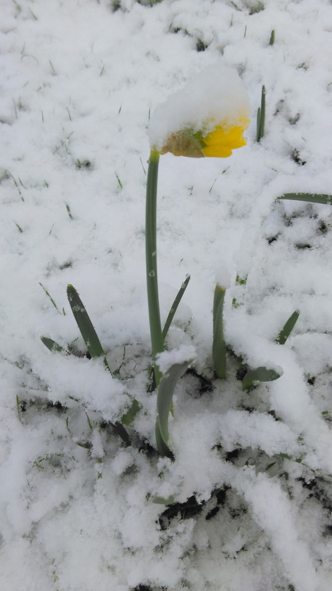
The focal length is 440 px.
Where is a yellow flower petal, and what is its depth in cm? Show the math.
Location: (224, 139)
Edges: (203, 153), (248, 124)
Size in the image = sqrt((248 - 203)**2 + (153 - 124)**2) = 54 px
Physical size ~ 3.2 cm
Depth = focal length * physical size / size in the image = 440 * 3.2 / 54 = 26.1 cm
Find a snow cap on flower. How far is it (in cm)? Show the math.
Location: (203, 116)
Edges: (153, 148), (244, 88)
Size in the image = sqrt((244 - 153)**2 + (148 - 88)**2) = 109 px
Physical size ~ 6.5 cm
Depth = focal length * physical size / size in the image = 440 * 6.5 / 109 = 26.2 cm
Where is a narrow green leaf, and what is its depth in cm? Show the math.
Location: (166, 403)
Edges: (159, 452), (174, 363)
Size in the image = sqrt((174 - 159)**2 + (452 - 363)**2) = 90 px
Physical size ~ 6.4 cm
Depth = focal length * physical size / size in the image = 440 * 6.4 / 90 = 31.3 cm
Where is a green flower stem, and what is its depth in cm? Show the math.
Location: (153, 260)
Edges: (151, 151), (157, 384)
Size in the image = sqrt((157 - 151)**2 + (384 - 151)**2) = 233 px
Physical size ~ 16.2 cm
Depth = focal length * physical size / size in the image = 440 * 16.2 / 233 = 30.6 cm
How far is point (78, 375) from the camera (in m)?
0.427
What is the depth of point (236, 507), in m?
0.423
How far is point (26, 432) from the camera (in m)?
0.456
